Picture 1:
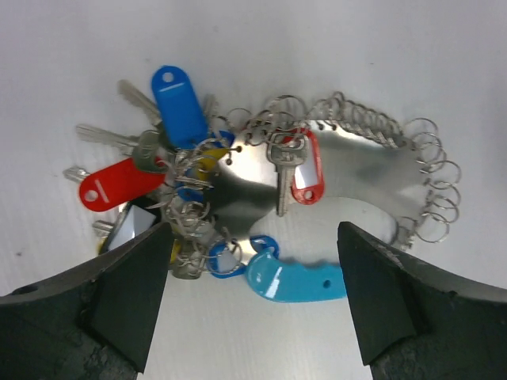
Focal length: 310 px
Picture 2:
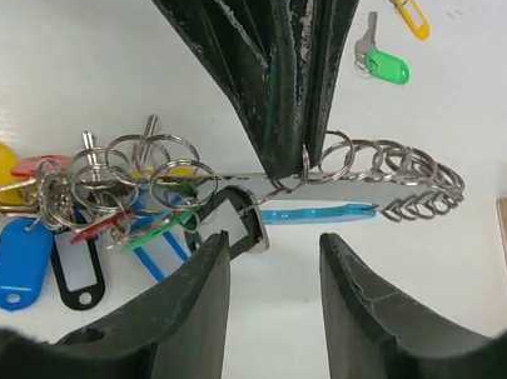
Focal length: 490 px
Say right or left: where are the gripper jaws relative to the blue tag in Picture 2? right
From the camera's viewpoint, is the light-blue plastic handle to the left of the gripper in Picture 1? nope
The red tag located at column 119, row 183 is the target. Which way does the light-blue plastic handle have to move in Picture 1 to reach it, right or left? left
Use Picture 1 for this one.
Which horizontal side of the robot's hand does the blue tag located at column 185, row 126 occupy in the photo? left
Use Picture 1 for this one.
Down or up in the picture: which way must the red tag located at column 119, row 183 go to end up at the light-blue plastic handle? down
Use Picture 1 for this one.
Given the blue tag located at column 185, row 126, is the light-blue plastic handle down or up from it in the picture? down
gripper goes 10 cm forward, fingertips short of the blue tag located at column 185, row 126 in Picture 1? nope
